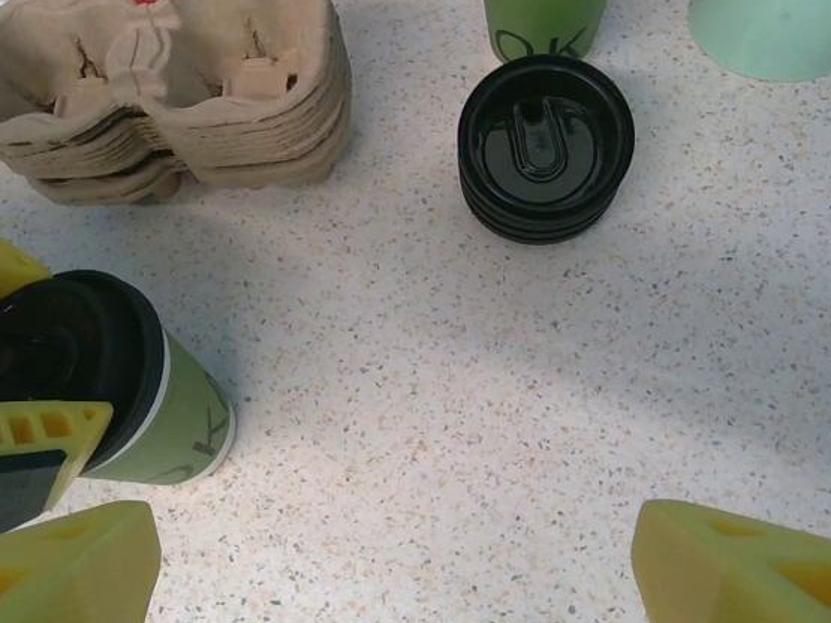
Q1. would the black lid near (544, 137) be more than 20 cm across
Answer yes or no.
A1. no

Q2. How far are the pale green cup near (774, 9) and the black lid near (544, 137) from each other, in centimeters? A rough figure will do.
A2. 14

